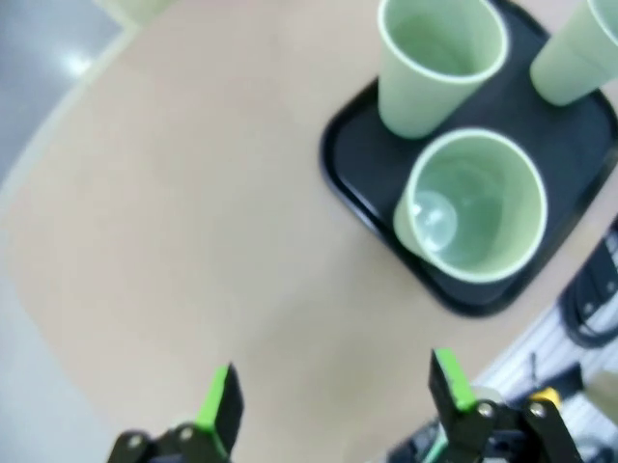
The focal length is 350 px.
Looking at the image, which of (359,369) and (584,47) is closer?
(584,47)

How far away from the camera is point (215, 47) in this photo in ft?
1.20

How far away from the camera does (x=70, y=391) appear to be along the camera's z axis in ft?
1.52

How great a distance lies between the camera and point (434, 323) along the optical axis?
1.099 feet

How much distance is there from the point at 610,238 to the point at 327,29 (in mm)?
542

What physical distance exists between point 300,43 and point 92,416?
25.28 inches

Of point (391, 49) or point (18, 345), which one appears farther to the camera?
point (18, 345)

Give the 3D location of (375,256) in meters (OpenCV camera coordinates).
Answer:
(0.065, 0.019, 0.343)

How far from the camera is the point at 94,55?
80.1 cm

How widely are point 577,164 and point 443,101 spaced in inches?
9.39

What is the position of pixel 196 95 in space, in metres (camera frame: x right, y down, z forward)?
(-0.129, -0.164, 0.367)

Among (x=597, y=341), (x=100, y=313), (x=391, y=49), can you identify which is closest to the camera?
(x=391, y=49)

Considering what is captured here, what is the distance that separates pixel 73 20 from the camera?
801 mm

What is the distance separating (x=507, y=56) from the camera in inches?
12.57

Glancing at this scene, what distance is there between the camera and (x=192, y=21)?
370 mm

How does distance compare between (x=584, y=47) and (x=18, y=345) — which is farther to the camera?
(x=18, y=345)

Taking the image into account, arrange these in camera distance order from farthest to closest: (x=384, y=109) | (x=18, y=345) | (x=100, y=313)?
(x=18, y=345)
(x=100, y=313)
(x=384, y=109)

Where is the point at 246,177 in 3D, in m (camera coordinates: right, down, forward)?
(-0.065, -0.062, 0.359)

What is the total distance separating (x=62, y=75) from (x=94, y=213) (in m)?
0.87

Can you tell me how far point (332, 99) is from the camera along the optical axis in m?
0.35

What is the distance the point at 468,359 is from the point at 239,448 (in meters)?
0.28

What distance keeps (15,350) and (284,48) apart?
0.71 metres

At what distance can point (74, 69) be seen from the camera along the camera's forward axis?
83.0 cm
